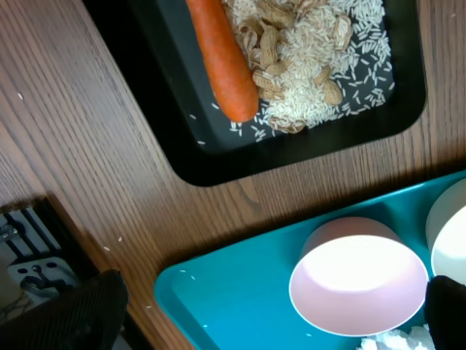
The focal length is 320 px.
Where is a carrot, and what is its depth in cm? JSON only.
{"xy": [229, 73], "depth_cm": 21.6}
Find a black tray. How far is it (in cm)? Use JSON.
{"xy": [151, 43], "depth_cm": 23.2}
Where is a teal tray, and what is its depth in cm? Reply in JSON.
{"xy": [222, 291], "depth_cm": 34.9}
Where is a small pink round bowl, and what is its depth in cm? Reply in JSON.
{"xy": [358, 277], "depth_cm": 32.2}
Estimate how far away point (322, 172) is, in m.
0.279
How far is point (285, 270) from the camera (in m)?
0.330
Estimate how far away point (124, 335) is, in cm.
37.1
